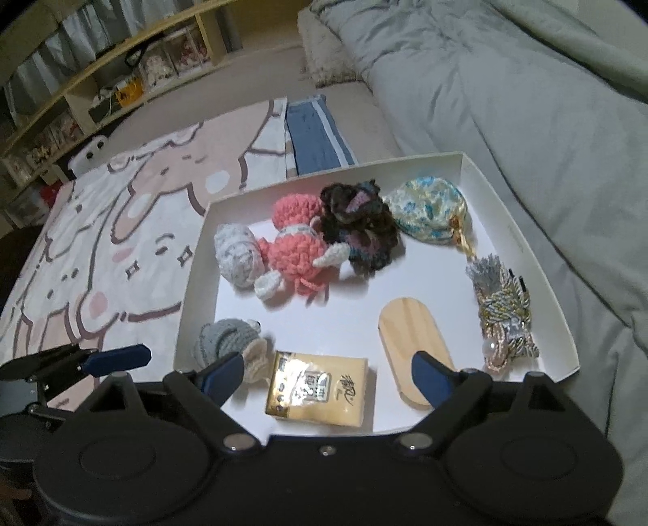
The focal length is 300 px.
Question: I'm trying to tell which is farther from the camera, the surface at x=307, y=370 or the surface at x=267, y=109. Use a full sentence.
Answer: When the surface at x=307, y=370 and the surface at x=267, y=109 are compared by camera distance, the farther is the surface at x=267, y=109.

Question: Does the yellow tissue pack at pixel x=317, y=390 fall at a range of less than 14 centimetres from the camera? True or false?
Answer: False

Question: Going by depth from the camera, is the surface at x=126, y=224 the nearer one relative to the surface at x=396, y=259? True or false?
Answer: False

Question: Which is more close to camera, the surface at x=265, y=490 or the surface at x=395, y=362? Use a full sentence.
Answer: Of the surface at x=265, y=490 and the surface at x=395, y=362, the camera is closer to the surface at x=265, y=490.

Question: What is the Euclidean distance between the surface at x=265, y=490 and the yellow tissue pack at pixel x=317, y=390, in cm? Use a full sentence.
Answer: From the surface at x=265, y=490 to the yellow tissue pack at pixel x=317, y=390 it is 17.6 centimetres.

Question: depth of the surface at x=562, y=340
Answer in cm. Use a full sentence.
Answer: Looking through the camera, the surface at x=562, y=340 is about 17.9 centimetres away.

